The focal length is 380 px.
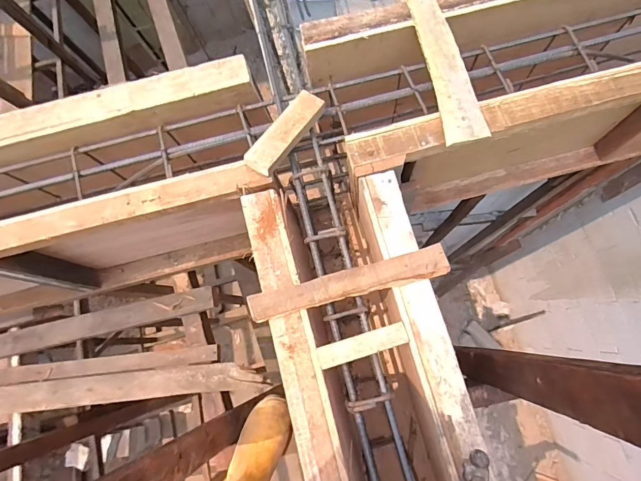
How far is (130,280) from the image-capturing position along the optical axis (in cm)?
109.2

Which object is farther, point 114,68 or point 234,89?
point 114,68

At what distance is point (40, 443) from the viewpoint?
3.506 ft

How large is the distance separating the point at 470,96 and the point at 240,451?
882mm

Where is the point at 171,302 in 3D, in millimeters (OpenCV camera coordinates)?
(-386, 162, 1041)

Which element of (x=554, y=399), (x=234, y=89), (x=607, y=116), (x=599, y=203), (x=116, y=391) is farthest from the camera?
(x=599, y=203)

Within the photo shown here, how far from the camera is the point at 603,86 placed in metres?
0.705

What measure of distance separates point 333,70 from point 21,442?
3.900 ft

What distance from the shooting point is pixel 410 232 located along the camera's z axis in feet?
2.224

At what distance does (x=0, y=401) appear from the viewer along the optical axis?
3.385 ft

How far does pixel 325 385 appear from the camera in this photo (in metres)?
0.634

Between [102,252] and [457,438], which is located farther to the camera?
[102,252]

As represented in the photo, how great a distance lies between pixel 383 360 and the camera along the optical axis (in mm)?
895

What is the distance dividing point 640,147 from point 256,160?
105.9 cm

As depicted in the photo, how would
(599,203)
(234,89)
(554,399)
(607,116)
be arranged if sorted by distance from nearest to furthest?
(554,399) → (234,89) → (607,116) → (599,203)

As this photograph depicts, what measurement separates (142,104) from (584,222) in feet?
7.211

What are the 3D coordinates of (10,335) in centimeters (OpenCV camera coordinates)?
(-80.3, 24.7, 106.7)

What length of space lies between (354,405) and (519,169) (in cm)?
80.4

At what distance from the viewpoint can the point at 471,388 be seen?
2.916 ft

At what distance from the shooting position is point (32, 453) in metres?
1.046

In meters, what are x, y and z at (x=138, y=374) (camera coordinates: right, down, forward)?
(-0.455, 0.336, 1.009)

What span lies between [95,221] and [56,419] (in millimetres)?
698

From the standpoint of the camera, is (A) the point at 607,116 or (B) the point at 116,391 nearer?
(A) the point at 607,116
